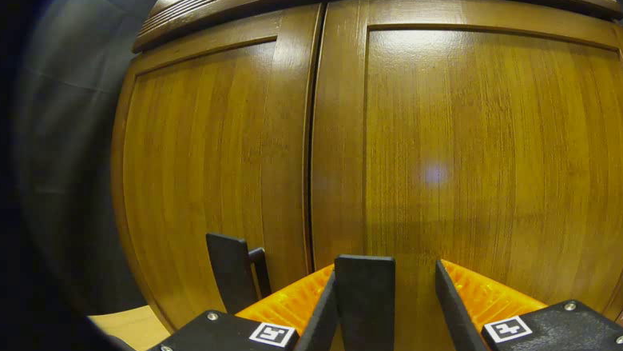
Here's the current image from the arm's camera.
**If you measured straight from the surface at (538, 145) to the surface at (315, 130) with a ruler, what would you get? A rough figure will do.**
15 cm

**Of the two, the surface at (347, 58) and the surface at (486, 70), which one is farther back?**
the surface at (347, 58)

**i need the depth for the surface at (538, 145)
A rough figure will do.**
11 cm

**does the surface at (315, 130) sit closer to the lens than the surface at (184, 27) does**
yes

